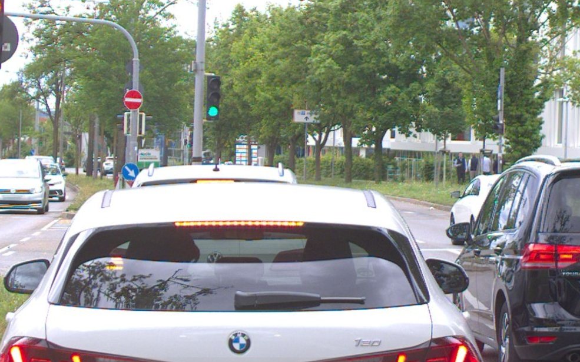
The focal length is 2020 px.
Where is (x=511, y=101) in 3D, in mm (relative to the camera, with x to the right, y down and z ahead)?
(7121, -2538, 65006)

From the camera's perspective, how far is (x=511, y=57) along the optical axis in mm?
65576

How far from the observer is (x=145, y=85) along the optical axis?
58.6 metres

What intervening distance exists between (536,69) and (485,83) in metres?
4.27

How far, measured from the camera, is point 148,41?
213 ft

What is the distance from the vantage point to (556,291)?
12831mm

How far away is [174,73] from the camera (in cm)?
6559

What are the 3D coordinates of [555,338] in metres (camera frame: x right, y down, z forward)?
(1.70, 1.00, 12.92)

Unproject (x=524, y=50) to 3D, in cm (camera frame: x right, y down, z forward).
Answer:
(748, -414, 6450)

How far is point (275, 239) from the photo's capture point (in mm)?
6791

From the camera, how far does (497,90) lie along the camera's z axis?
244 ft

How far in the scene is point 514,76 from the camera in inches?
2538

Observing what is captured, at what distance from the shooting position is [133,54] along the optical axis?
66.0m
